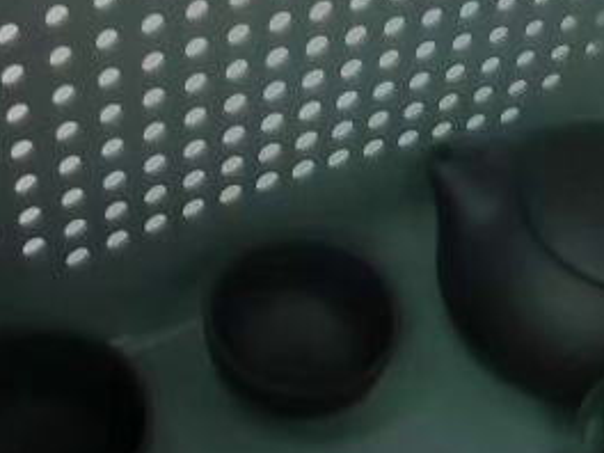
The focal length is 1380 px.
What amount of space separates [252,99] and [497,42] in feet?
0.23

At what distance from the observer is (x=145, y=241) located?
35.4cm

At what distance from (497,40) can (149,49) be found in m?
0.10

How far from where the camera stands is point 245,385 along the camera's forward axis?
1.119 ft

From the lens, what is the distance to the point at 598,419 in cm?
32.6

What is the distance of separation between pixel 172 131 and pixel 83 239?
3.6 cm

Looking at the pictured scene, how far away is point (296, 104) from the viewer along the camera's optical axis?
34.0cm

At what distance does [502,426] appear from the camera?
0.35m

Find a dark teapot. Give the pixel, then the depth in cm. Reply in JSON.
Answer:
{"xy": [586, 257], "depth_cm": 33.6}

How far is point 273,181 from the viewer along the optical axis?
35.8cm

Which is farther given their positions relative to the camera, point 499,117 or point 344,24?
point 499,117

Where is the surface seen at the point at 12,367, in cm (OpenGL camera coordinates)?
(-6.9, -3.4, -34.5)

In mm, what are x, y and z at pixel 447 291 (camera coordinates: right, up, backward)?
(37, -17, -360)

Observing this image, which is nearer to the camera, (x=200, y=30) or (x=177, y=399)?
(x=200, y=30)

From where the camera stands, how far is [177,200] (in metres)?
0.35

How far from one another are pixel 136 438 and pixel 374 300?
0.07m

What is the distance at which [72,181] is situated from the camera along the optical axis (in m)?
0.32
